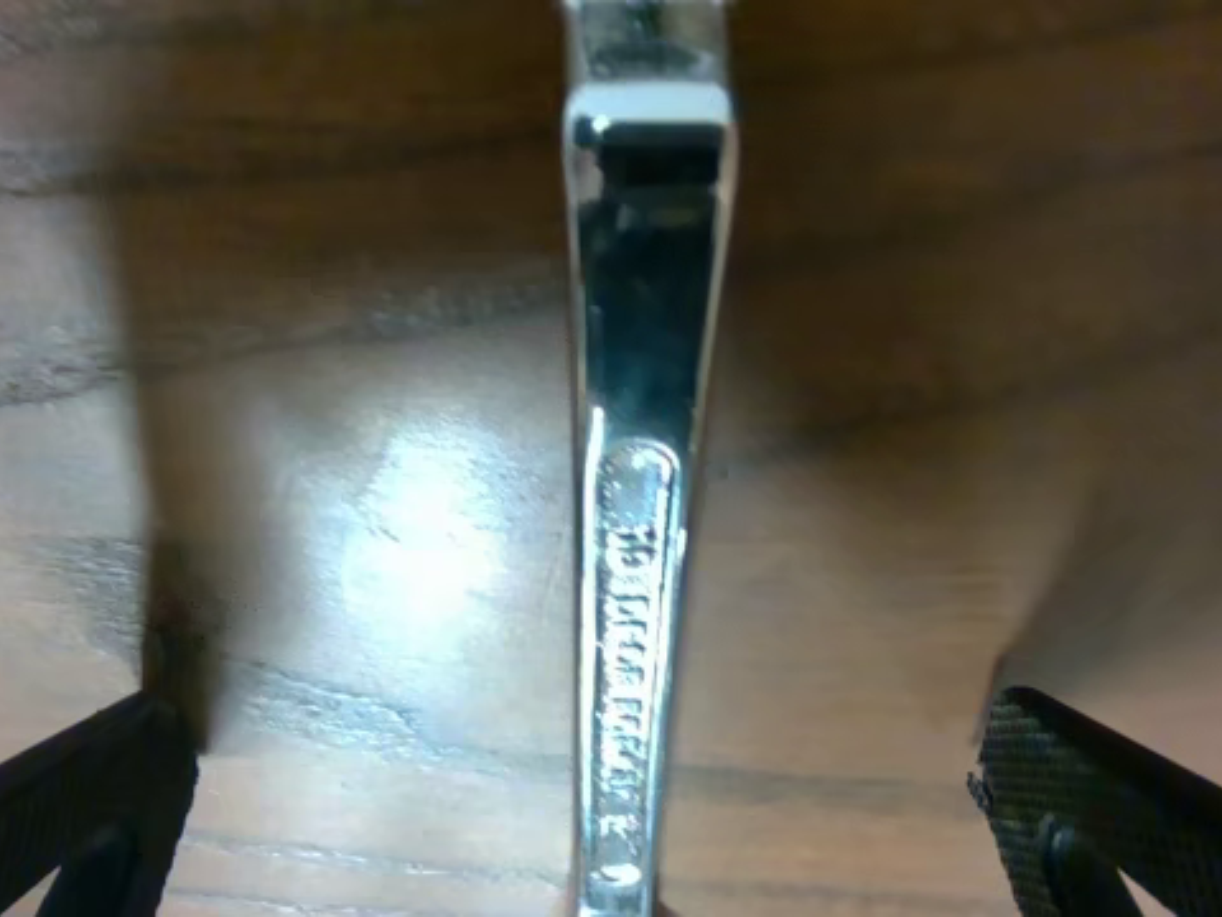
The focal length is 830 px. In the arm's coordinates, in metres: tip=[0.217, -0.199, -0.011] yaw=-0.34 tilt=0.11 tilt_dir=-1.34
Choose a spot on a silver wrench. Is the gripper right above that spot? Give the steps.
Silver wrench: pixel (650, 138)
Where the gripper would land: (576, 758)
Error right in the picture ≈ 0.004 m
Error up in the picture ≈ 0.068 m
Picture right, in the arm's axes = (cos(yaw), sin(yaw)) = (cos(-0.34), sin(-0.34)) = (0.943, -0.333)
Picture up, in the arm's axes = (-sin(yaw), cos(yaw)) = (0.333, 0.943)
Move = error right × picture right + error up × picture up = 0.004 × (0.943, -0.333) + 0.068 × (0.333, 0.943) = (0.026, 0.063) m
Target = tip + move = (0.217, -0.199) + (0.026, 0.063) = (0.243, -0.136) m
Distance to move = √(0.026² + 0.063²) = 0.068 m
Lined up (within 0.02 m)? 0.068 ≥ 0.02, so no
